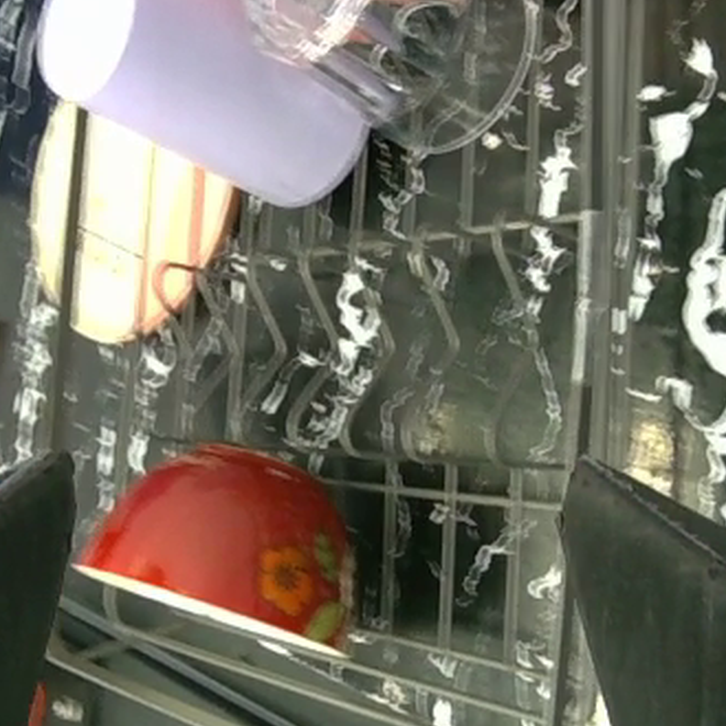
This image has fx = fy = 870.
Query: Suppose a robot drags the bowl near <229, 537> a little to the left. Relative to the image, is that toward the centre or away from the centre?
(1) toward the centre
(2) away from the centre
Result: 2
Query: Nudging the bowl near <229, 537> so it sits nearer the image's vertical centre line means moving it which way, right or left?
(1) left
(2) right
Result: 2
